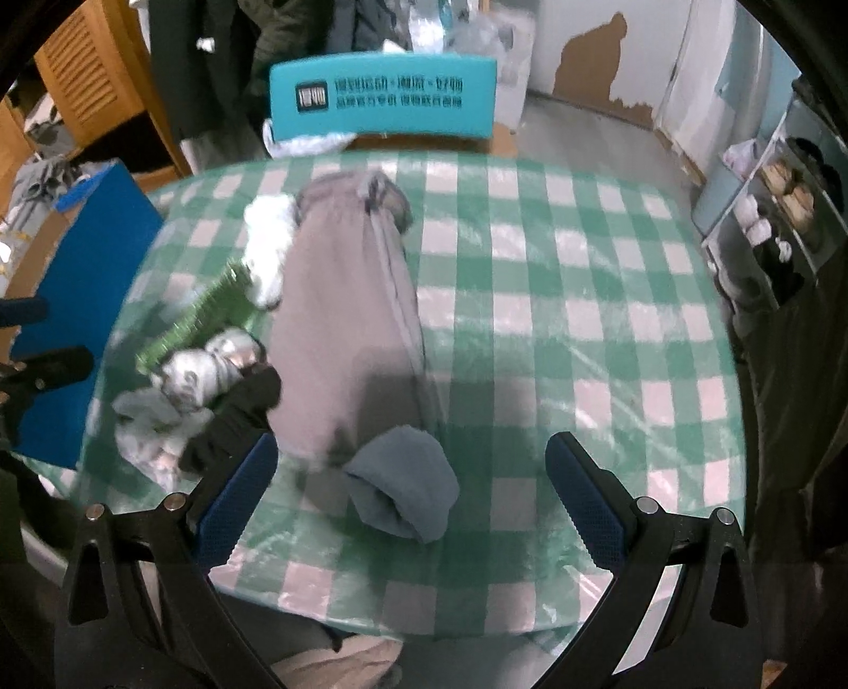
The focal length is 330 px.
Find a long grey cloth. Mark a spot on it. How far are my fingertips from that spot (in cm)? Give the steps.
Where the fingertips would meet: pixel (413, 432), depth ~ 12.9 cm
Long grey cloth: pixel (345, 350), depth ~ 19.8 cm
Forward = object depth - fingertip depth = 19.8 - 12.9 = 6.9 cm
Right of the fingertips ~ -4.1 cm
Down from the fingertips ~ -3.2 cm
Distance = sqrt(forward**2 + right**2 + down**2) = sqrt(6.9**2 + (-4.1)**2 + (-3.2)**2) = 8.6 cm
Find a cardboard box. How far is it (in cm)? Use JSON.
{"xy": [354, 91], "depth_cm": 36.8}
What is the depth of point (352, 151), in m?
0.299
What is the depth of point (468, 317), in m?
0.241
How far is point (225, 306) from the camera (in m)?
0.204
